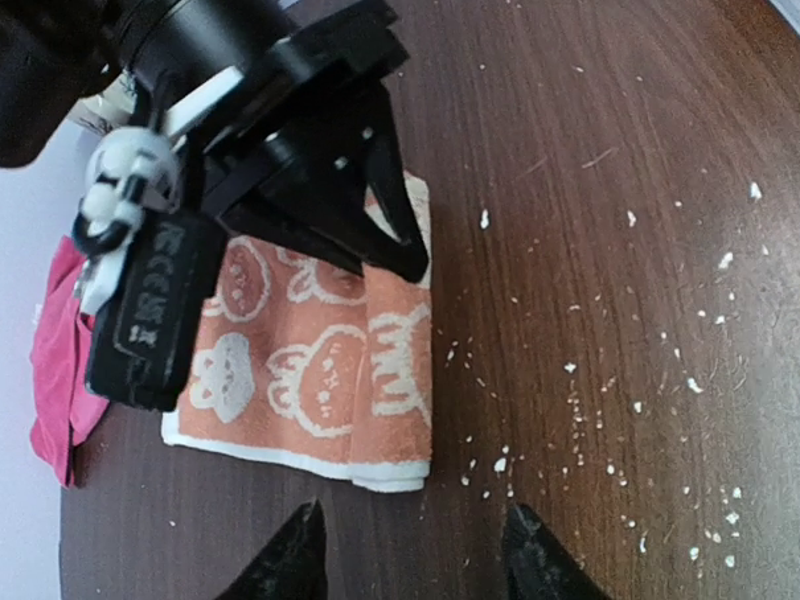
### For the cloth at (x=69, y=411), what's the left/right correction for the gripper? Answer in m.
0.345 m to the left.

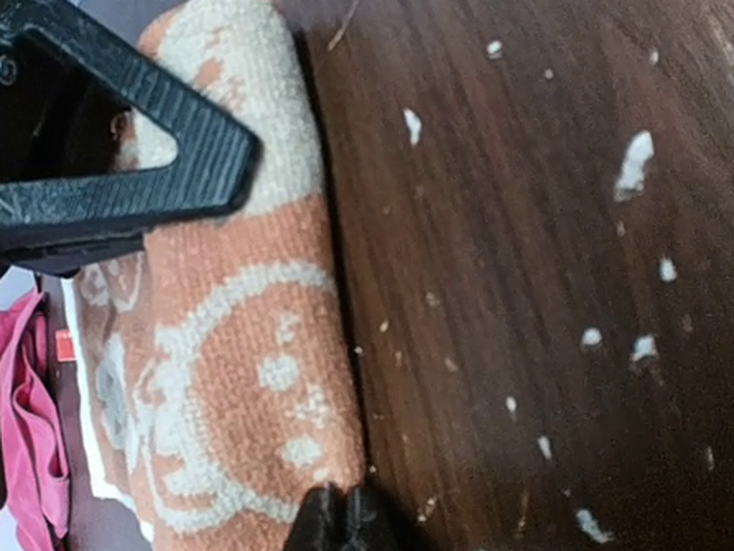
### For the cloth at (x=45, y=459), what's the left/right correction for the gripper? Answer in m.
0.246 m to the left.

